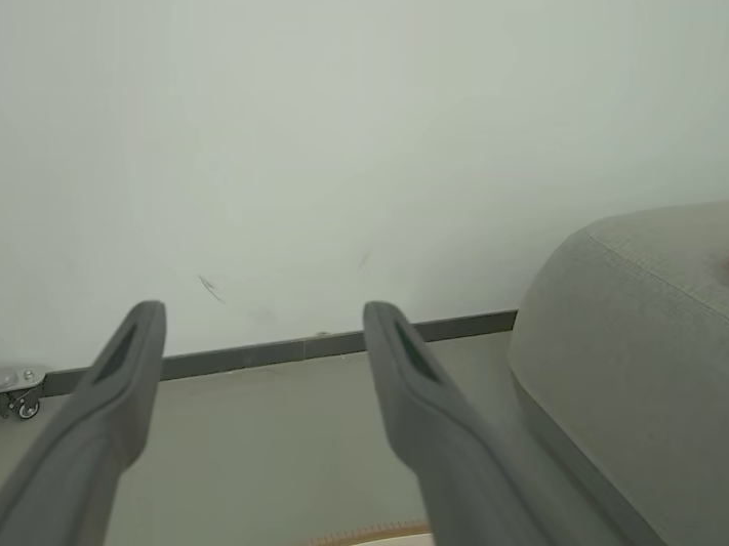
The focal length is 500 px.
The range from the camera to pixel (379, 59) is 28.7 inches.
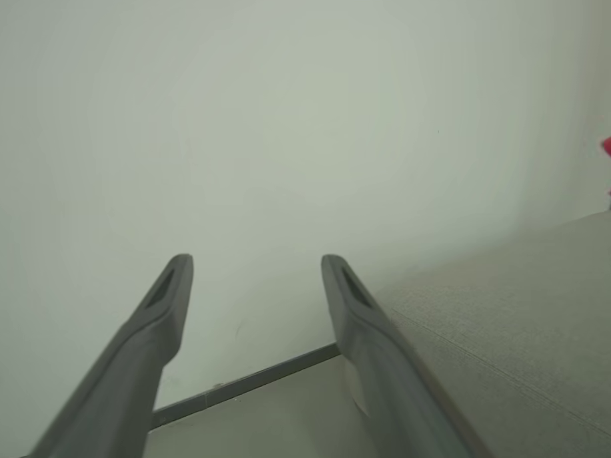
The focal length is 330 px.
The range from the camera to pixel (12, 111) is 17.7 inches.
